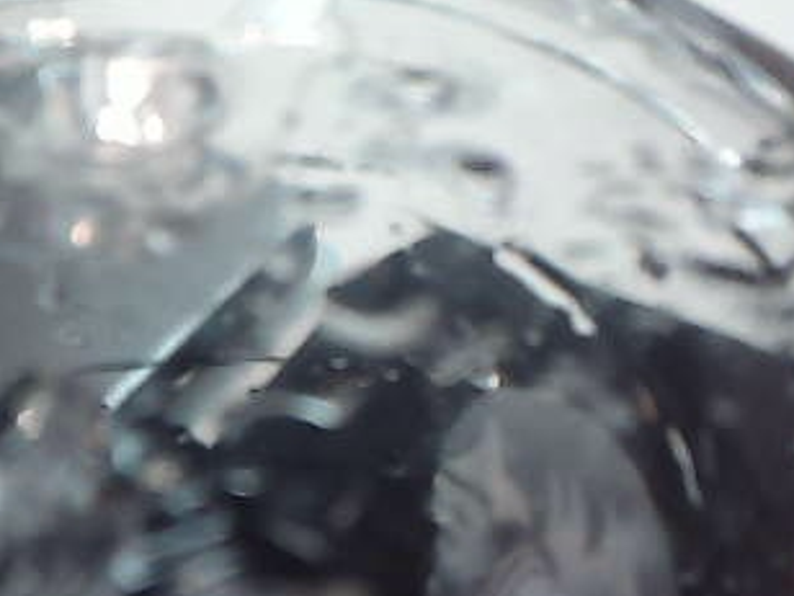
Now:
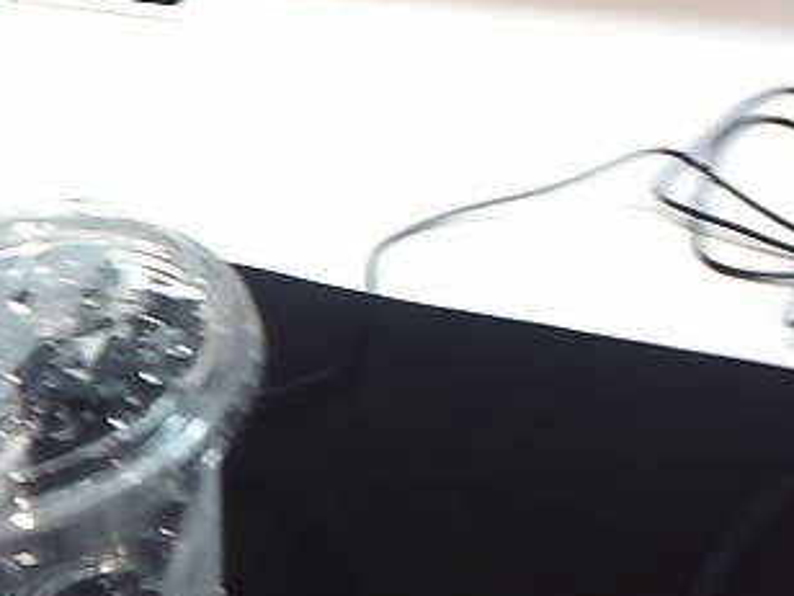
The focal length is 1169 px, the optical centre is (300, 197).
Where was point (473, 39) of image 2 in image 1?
out of view
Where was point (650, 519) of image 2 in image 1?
out of view
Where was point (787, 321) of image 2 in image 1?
out of view
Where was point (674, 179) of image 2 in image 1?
out of view
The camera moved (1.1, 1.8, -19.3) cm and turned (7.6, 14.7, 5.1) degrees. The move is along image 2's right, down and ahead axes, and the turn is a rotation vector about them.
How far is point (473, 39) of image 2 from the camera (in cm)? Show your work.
Match in image 1: out of view, so can't triangulate
Depth ~ 57.5 cm
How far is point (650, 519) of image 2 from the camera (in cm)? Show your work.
Match in image 1: out of view, so can't triangulate
Depth ~ 32.0 cm
